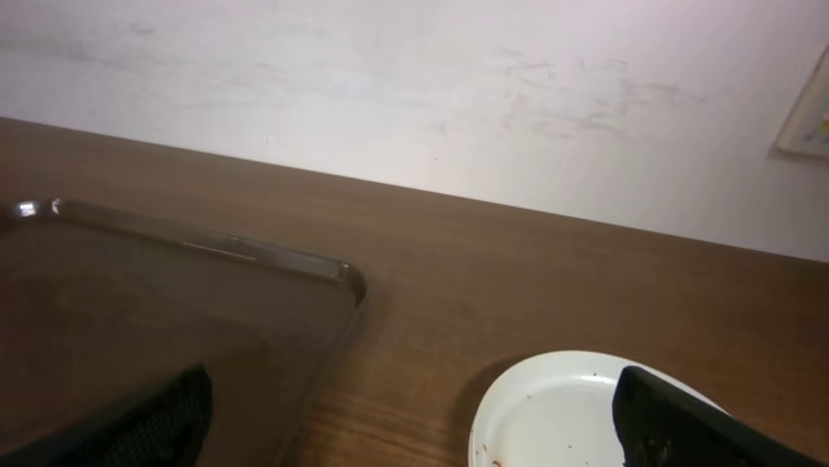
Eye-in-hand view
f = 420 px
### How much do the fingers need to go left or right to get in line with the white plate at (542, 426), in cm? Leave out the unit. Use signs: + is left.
-8.7

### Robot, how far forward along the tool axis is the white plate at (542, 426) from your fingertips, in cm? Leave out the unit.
12.8

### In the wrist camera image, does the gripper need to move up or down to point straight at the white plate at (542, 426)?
down

